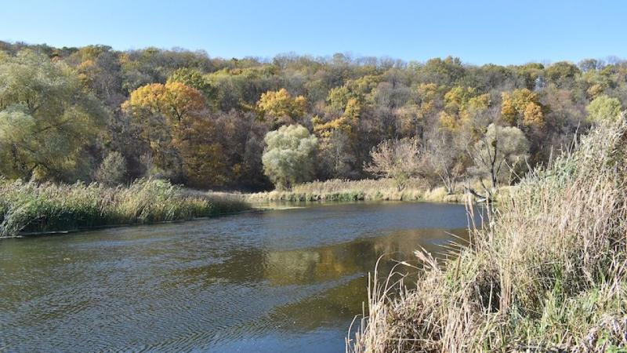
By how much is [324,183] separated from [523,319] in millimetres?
31400

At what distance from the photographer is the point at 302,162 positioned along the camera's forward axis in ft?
135

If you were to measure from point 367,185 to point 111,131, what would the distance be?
2244cm

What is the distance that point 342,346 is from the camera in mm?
5434

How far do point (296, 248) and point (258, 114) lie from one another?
41.8 metres

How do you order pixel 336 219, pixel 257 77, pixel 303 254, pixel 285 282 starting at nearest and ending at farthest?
pixel 285 282 → pixel 303 254 → pixel 336 219 → pixel 257 77

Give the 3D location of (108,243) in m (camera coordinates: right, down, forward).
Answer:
(-5.50, 1.80, 12.82)

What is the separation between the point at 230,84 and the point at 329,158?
18.7 m

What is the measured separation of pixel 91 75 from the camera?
53.3m

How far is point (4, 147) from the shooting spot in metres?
21.1

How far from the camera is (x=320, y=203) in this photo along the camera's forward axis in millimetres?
29375

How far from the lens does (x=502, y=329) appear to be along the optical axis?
4078 mm

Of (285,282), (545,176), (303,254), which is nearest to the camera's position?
(545,176)

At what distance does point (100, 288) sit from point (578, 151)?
300 inches

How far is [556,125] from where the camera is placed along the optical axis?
55250 millimetres

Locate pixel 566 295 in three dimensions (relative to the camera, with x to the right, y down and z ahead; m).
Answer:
(2.36, 1.11, 4.46)

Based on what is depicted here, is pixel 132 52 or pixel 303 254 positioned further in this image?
pixel 132 52

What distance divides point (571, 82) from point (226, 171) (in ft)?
170

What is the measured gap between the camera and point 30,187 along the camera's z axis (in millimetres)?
15906

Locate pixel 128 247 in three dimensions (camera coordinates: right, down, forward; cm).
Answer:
(-470, 180, 1216)

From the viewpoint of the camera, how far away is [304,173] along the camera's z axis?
134 ft

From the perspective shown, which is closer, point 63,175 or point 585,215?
point 585,215

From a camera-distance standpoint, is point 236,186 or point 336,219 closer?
point 336,219
